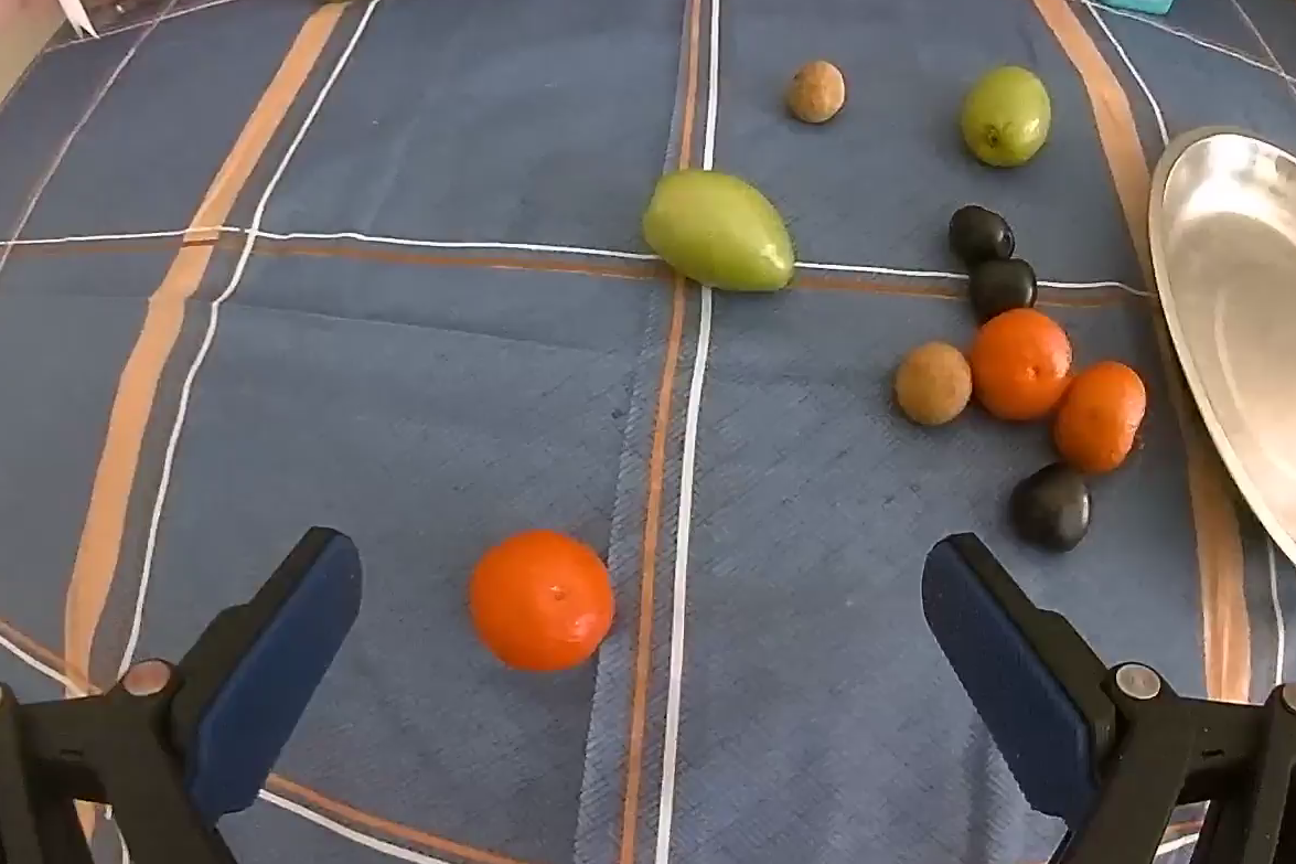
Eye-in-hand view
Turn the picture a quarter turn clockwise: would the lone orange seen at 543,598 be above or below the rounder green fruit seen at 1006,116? above
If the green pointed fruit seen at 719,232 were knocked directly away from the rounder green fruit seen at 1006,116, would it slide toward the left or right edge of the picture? left
